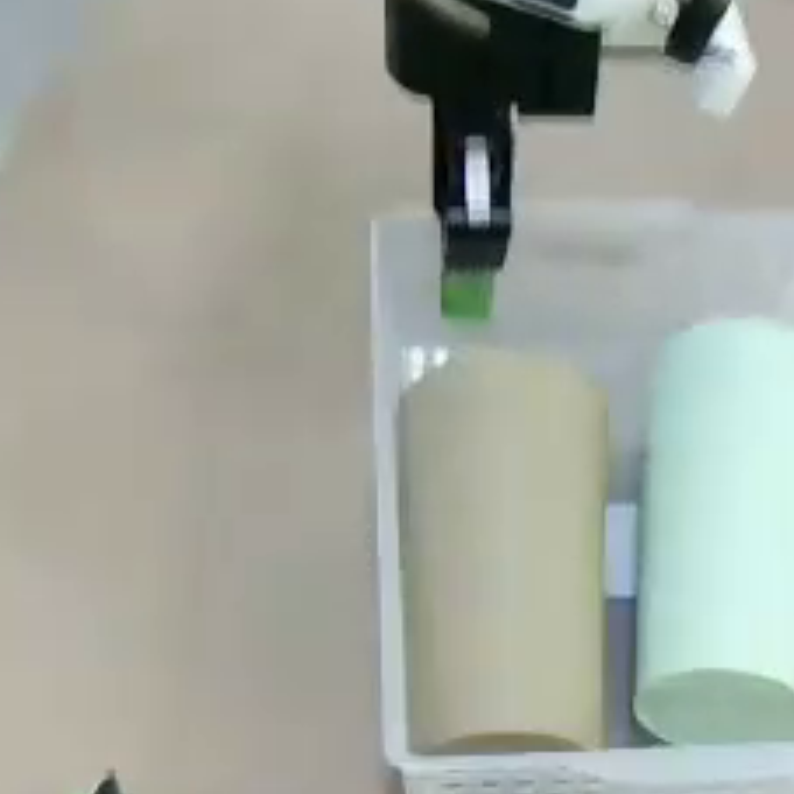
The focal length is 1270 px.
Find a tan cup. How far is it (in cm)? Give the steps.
Position in the image: (505, 547)
Opposite edges: (400, 549), (603, 549)
Apparent span = 603 - 400 = 203 px
Actual span ~ 7.3 cm
Distance from the camera = focal length * actual span / apparent span = 1270 * 7.3 / 203 = 45.7 cm
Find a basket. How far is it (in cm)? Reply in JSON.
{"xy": [680, 781], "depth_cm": 39.7}
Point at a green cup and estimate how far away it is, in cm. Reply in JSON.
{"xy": [739, 533], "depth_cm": 44.7}
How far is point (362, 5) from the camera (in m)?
0.880
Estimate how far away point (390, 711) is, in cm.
39.4
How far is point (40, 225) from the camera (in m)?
0.677
